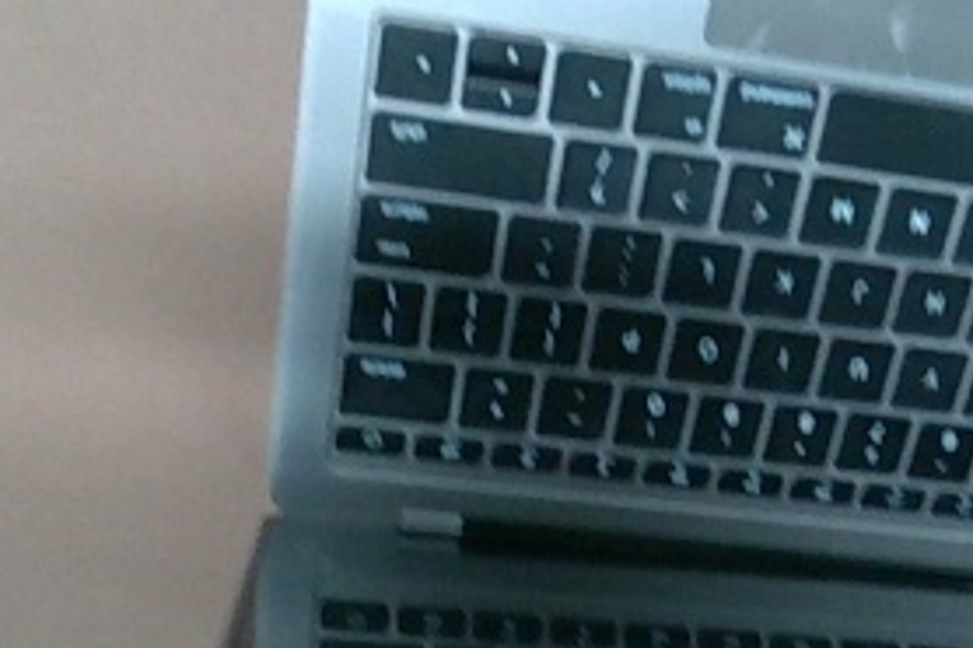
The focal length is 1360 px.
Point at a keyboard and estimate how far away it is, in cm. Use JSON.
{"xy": [677, 278], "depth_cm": 31.3}
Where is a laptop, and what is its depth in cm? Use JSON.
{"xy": [950, 117], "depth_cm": 30.3}
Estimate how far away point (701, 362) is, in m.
0.322
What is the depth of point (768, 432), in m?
0.332
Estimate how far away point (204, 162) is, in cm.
30.0
